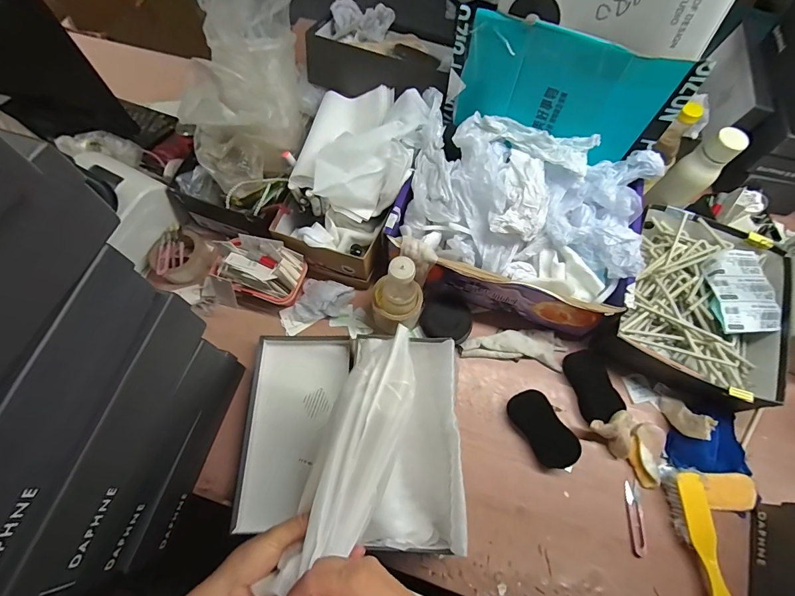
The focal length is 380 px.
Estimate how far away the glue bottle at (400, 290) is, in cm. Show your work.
Edge pixels: (393, 258), (393, 334)
Real size ≈ 12.8 cm
Apparent size = 334 − 258 = 76 px
Depth = focal length × real size ÷ apparent size = 380 × 12.8 ÷ 76 = 64.0 cm
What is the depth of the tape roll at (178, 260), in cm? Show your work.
Edge pixels: (147, 257), (217, 257)
Real size ≈ 13.8 cm
Apparent size = 217 − 147 = 70 px
Depth = focal length × real size ÷ apparent size = 380 × 13.8 ÷ 70 = 74.9 cm
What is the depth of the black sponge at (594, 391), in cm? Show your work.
Edge pixels: (569, 353), (607, 423)
Real size ≈ 13.8 cm
Apparent size = √((607 − 569)² + (423 − 353)²) = 80 px
Depth = focal length × real size ÷ apparent size = 380 × 13.8 ÷ 80 = 65.5 cm
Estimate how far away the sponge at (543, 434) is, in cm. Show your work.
Edge pixels: (514, 395), (570, 466)
Real size ≈ 15.0 cm
Apparent size = √((570 − 514)² + (466 − 395)²) = 90 px
Depth = focal length × real size ÷ apparent size = 380 × 15.0 ÷ 90 = 63.3 cm
